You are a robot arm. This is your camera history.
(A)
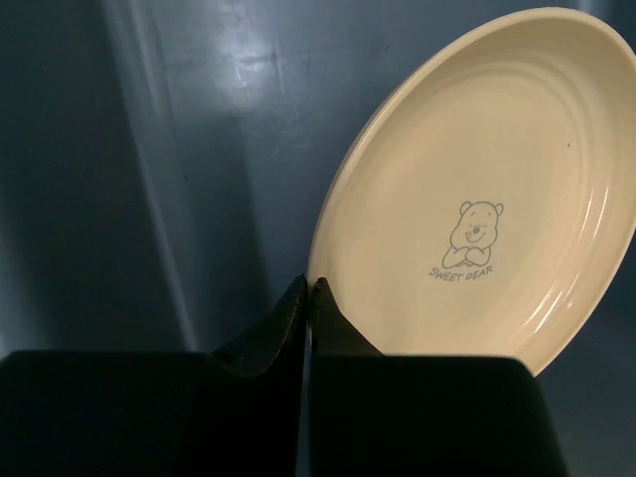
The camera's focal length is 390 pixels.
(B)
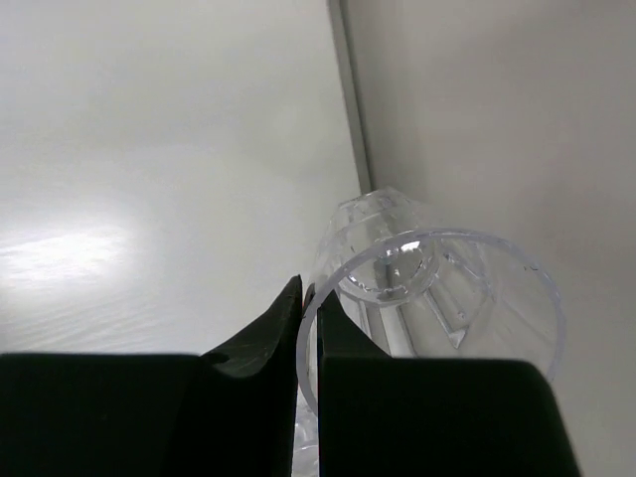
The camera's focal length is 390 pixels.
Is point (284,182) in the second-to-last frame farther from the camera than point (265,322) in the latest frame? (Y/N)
Y

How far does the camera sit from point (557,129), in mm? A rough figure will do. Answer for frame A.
166

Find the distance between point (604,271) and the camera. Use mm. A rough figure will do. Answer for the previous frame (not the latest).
193

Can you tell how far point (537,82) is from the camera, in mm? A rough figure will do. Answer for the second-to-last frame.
151

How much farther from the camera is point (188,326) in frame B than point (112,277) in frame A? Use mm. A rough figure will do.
61

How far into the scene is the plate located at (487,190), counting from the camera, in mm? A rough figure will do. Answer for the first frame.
166

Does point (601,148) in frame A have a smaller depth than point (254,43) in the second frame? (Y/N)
Y

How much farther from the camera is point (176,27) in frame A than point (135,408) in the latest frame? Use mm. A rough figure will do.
188

